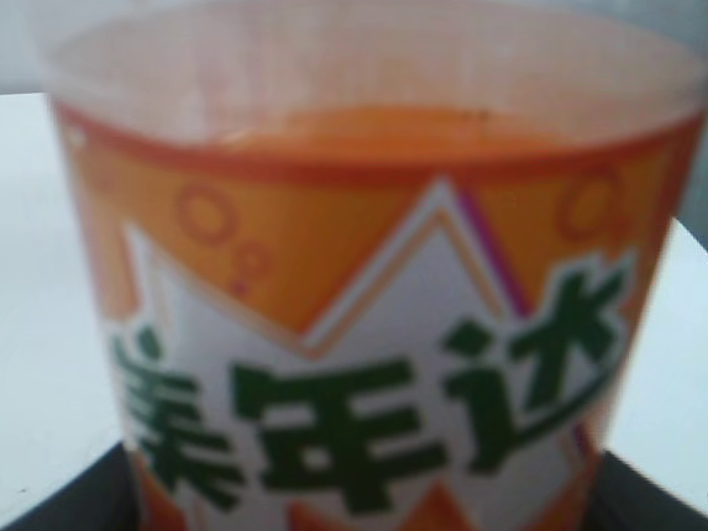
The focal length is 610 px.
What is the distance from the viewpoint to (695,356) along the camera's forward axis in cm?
25.3

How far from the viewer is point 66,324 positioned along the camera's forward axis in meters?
0.284

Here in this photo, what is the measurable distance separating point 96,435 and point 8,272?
0.472ft

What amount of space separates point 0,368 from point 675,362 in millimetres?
280

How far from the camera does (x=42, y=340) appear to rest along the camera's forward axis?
0.903 feet

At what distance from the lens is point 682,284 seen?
29.3cm

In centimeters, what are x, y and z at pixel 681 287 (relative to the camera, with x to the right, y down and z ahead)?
(15.3, 1.0, 29.1)

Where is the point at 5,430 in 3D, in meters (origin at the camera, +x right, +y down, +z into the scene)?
(-0.132, 0.062, 0.231)

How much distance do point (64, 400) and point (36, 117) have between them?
38.4 centimetres

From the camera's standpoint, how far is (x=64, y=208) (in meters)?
0.387

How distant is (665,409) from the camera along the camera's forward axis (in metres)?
0.230

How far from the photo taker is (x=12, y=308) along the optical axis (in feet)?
0.974

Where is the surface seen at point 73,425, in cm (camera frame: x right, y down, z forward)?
(-10.7, 6.1, 23.2)

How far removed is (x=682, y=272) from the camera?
0.301 meters

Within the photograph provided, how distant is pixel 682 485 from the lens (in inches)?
7.98

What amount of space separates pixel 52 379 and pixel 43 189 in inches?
8.02

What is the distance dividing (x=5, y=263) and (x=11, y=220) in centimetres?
5.4

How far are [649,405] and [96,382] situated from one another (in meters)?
0.216
